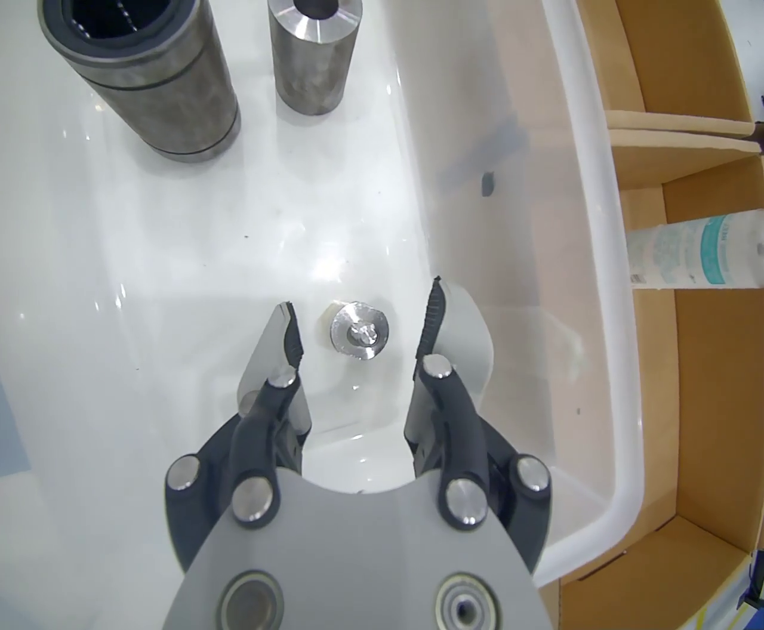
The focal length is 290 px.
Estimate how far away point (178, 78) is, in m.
0.093
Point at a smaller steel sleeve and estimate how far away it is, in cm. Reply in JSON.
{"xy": [316, 50], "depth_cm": 11.2}
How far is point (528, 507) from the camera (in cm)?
6.1
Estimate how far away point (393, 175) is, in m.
0.168
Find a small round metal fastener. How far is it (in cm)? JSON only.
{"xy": [360, 332], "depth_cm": 11.8}
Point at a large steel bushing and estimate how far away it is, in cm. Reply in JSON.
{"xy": [148, 77], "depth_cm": 8.6}
